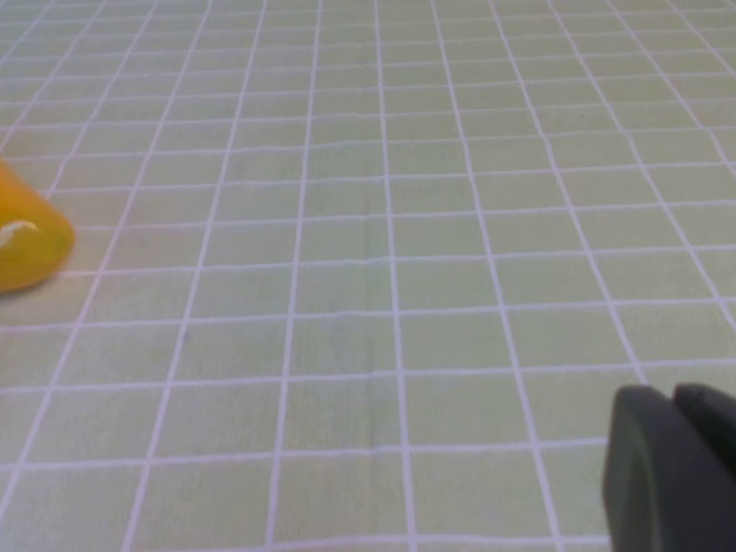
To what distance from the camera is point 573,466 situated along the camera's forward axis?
307 mm

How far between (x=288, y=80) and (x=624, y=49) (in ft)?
0.914

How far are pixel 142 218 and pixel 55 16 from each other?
36.8 centimetres

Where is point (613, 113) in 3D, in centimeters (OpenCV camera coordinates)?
(17.3, -11.5, 55.4)

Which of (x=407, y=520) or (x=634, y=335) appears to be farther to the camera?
(x=634, y=335)

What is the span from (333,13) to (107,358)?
46.3 cm

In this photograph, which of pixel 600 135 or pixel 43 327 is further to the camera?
pixel 600 135

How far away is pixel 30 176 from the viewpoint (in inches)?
19.14

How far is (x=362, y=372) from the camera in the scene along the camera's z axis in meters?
0.350

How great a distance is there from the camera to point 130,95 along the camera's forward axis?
579 mm

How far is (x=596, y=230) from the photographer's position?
43.9 cm

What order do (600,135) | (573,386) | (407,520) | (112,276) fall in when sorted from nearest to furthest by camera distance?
(407,520)
(573,386)
(112,276)
(600,135)

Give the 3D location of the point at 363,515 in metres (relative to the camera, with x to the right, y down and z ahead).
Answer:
(-0.002, 0.090, 0.290)

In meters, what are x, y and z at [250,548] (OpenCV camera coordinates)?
(-0.043, 0.099, 0.279)

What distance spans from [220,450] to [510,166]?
0.276m

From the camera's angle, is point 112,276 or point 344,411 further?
point 112,276

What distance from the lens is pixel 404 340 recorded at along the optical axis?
0.367m

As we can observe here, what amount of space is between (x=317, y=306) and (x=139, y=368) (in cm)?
9.0

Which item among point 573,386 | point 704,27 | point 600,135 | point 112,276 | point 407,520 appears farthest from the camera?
point 704,27

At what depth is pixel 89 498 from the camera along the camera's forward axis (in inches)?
11.72

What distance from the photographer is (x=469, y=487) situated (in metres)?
0.300

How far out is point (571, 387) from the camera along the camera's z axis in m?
0.341
